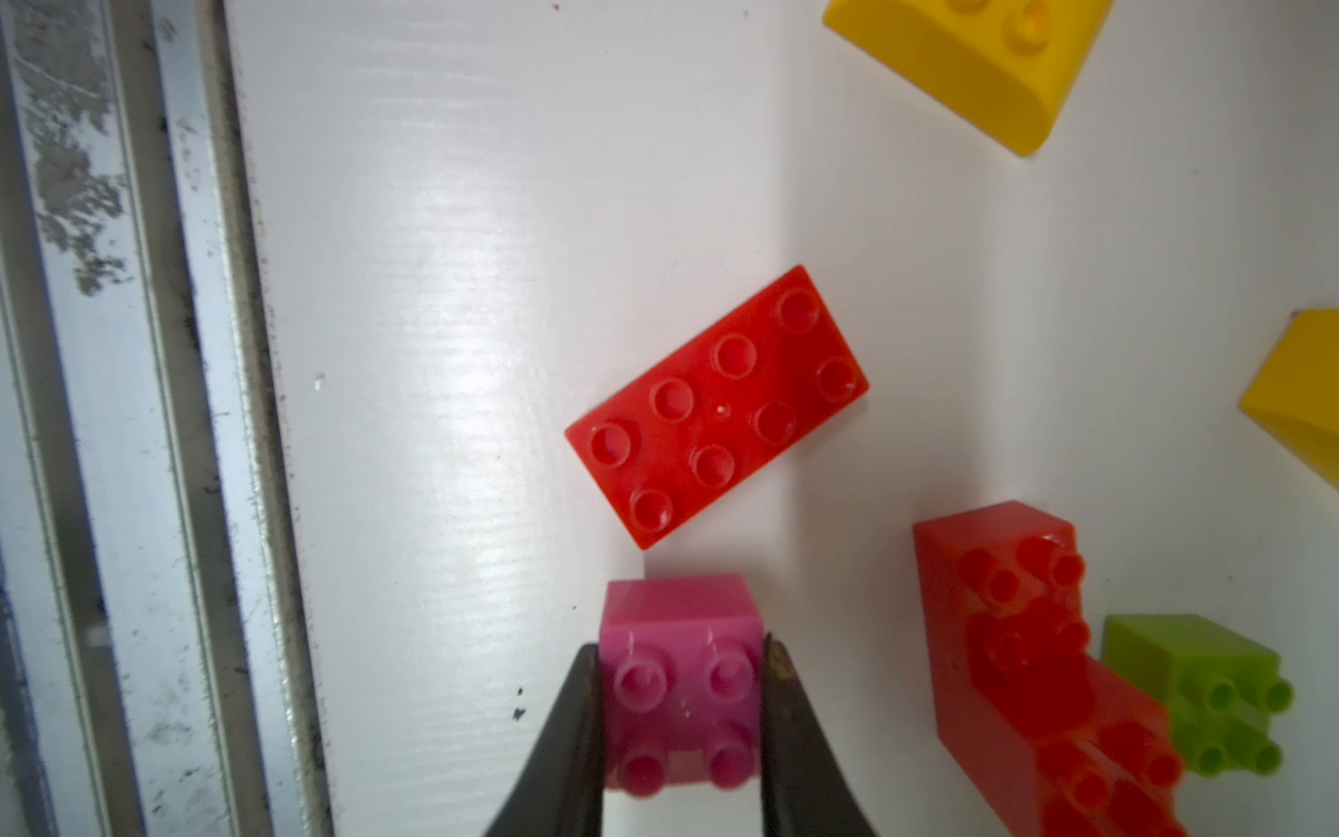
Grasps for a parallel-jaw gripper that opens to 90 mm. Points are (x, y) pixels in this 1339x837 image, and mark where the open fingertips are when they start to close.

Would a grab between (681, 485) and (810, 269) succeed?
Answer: No

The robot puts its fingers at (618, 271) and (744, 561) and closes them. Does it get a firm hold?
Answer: Yes

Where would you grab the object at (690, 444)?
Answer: [[651, 302], [769, 497]]

